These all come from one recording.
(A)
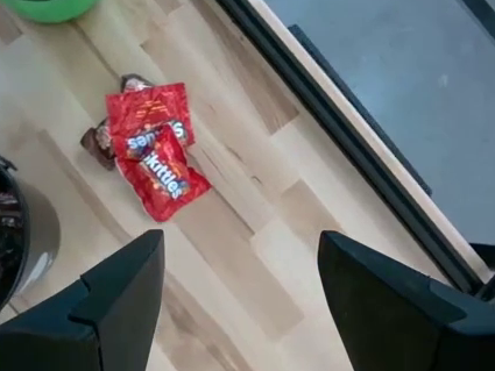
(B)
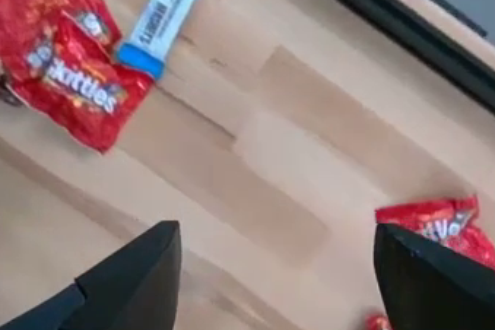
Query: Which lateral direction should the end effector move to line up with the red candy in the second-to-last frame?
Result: Left.
